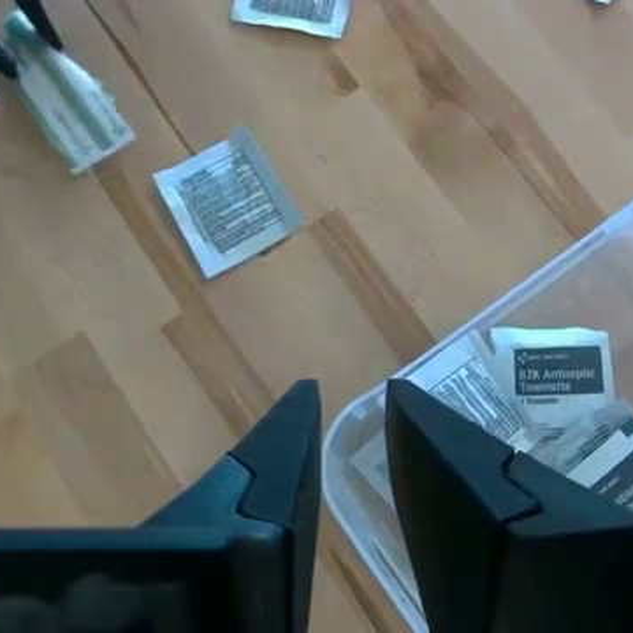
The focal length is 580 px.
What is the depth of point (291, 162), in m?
0.274
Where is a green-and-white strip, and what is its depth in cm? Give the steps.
Location: (88, 130)
Endpoints: (29, 106), (83, 69)
Size in pixels = √((83 - 29)² + (106 - 69)²) = 65 px
Physical size ≈ 3.2 cm
Distance = focal length · physical size / size in pixels = 580 · 3.2 / 65 = 28.6 cm
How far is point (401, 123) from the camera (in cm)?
27.5
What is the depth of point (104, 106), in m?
0.278
